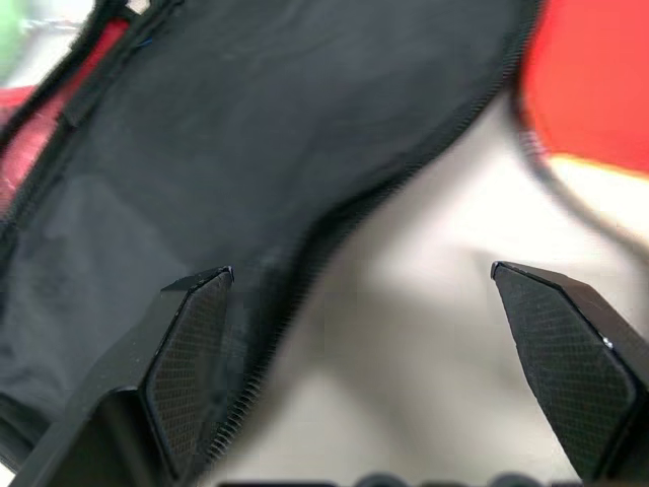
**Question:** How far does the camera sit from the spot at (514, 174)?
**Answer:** approx. 13.0 cm

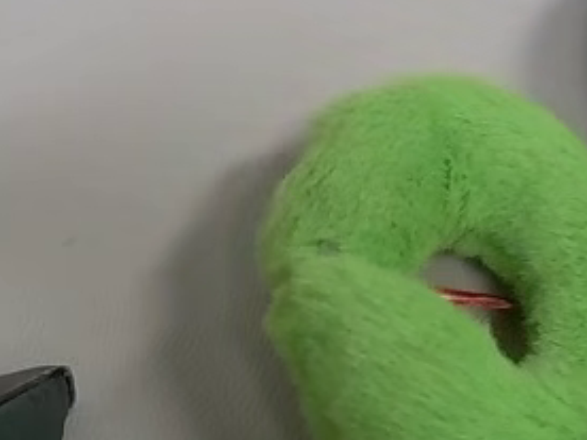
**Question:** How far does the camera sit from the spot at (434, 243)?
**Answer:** approx. 11.4 cm

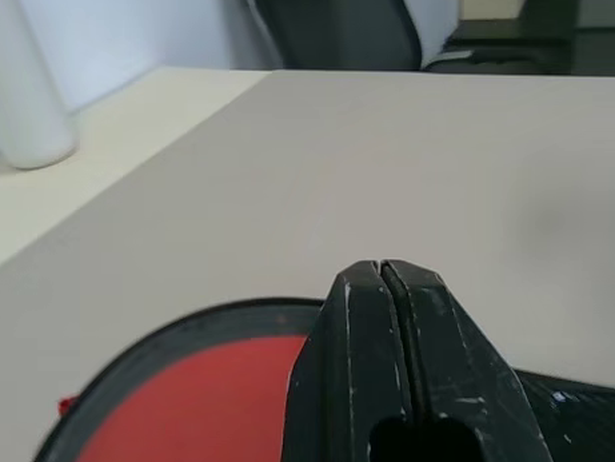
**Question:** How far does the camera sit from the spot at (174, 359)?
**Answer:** approx. 25.4 cm

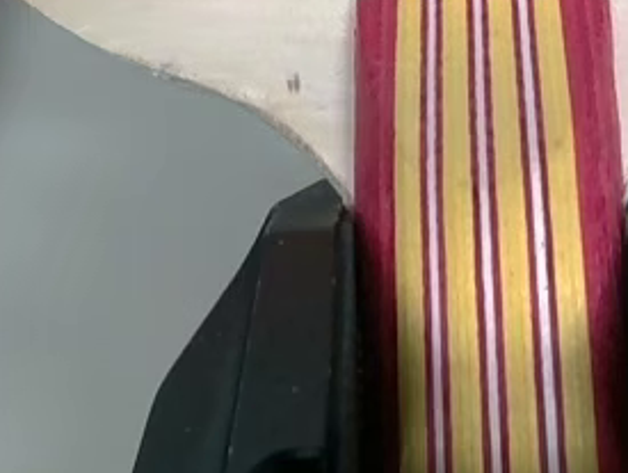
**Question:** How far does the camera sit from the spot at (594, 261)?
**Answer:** approx. 7.6 cm

